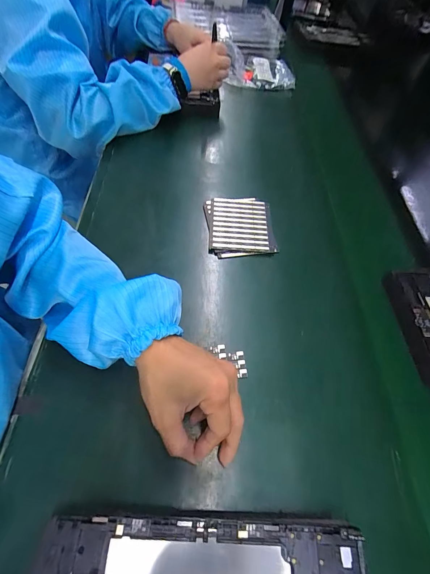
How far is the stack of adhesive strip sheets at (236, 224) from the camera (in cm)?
42.1
